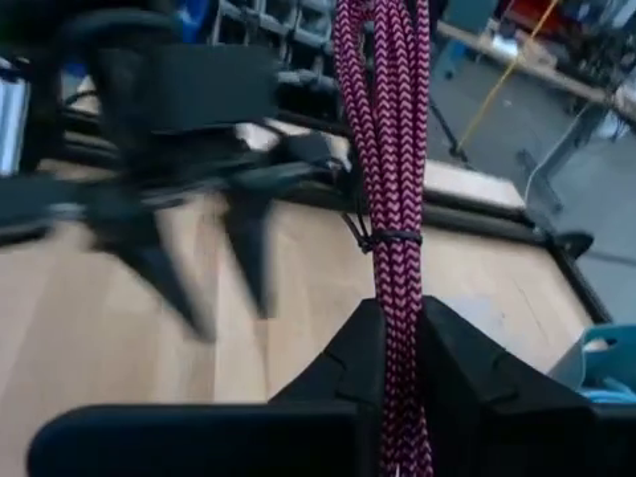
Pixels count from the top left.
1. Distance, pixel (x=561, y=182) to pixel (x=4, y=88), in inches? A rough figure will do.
138in
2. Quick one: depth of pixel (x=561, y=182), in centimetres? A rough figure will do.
315cm
